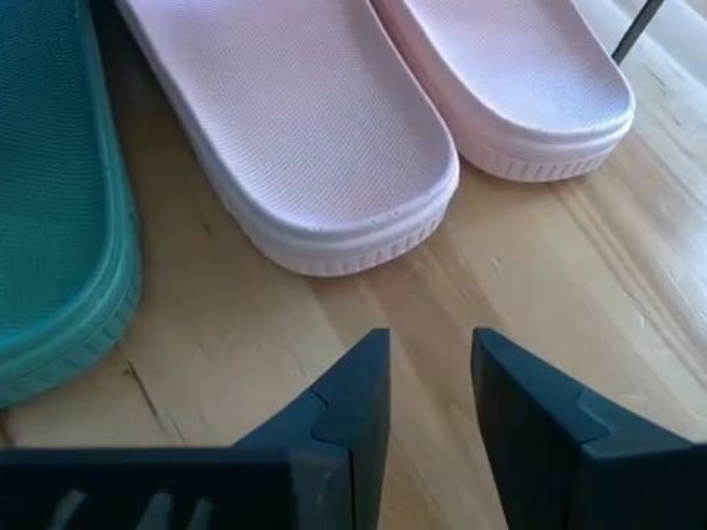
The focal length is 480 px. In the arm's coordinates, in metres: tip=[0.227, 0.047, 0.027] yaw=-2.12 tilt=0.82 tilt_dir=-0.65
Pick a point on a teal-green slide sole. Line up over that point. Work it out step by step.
Teal-green slide sole: pixel (13, 206)
Spot straight below the gripper: (409, 388)
Error right in the picture: about -0.115 m
Error up in the picture: about 0.041 m
Picture right, in the arm's axes = (cos(yaw), sin(yaw)) = (cos(-2.12), sin(-2.12)) = (-0.522, -0.853)
Picture up, in the arm's axes = (-sin(yaw), cos(yaw)) = (0.853, -0.522)
Move = error right * picture right + error up * picture up = -0.115 * (-0.522, -0.853) + 0.041 * (0.853, -0.522) = (0.095, 0.077) m
New position = tip + move = (0.227, 0.047) + (0.095, 0.077) = (0.322, 0.124) m
Length of the move = sqrt(0.095^2 + 0.077^2) = 0.122 m
Lined up already (within 0.02 m)? 0.122 >= 0.02, so no
